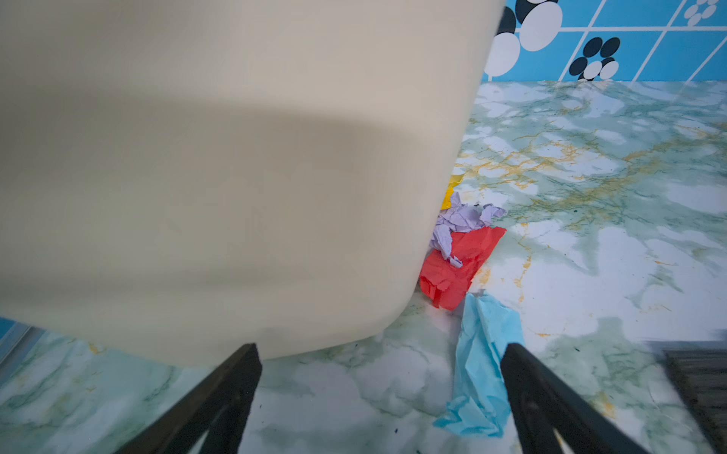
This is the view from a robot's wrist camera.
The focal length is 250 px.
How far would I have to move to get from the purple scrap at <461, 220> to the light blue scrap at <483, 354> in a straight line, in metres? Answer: 0.096 m or so.
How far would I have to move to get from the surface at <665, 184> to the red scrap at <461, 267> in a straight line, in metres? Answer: 0.245 m or so.
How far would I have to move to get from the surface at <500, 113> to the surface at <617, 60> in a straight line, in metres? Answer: 0.224 m or so.
